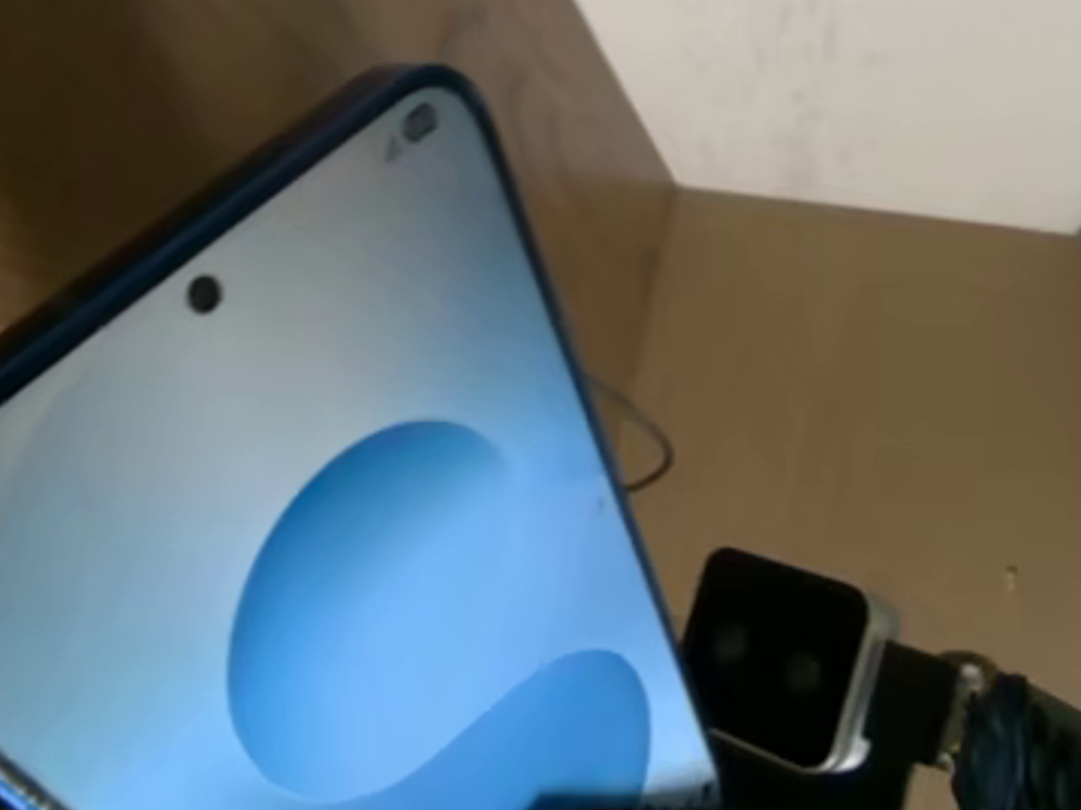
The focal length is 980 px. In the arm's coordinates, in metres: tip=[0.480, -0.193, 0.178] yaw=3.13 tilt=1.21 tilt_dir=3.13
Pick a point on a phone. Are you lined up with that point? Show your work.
Phone: pixel (221, 561)
Spot straight below the gripper: (309, 679)
Error right in the image ≈ -0.006 m
Error up in the image ≈ 0.018 m
Image right, in the arm's axes = (cos(yaw), sin(yaw)) = (cos(3.13), sin(3.13)) = (-1.000, 0.012)
Image up, in the arm's axes = (-sin(yaw), cos(yaw)) = (-0.012, -1.000)
Move = error right × image right + error up × image up = -0.006 × (-1.000, 0.012) + 0.018 × (-0.012, -1.000) = (0.006, -0.018) m
New position = tip + move = (0.480, -0.193) + (0.006, -0.018) = (0.486, -0.211) m
Distance to move = √(0.006² + (-0.018)²) = 0.019 m
Lined up (within 0.02 m)? 0.019 < 0.02, so yes
